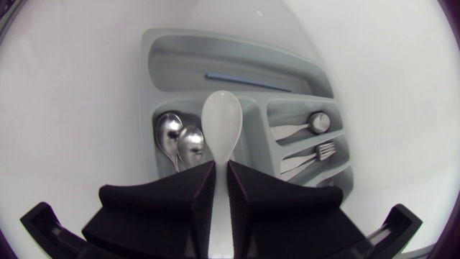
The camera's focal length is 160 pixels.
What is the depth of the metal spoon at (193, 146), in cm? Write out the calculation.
Actual size ≈ 2.4 cm
Edge pixels: (177, 146), (203, 146)
Size in pixels = 203 - 177 = 26 px
Distance = focal length × actual size / size in pixels = 160 × 2.4 / 26 = 14.8 cm
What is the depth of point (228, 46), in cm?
19.5
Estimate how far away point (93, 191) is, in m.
0.103
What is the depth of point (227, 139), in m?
0.106
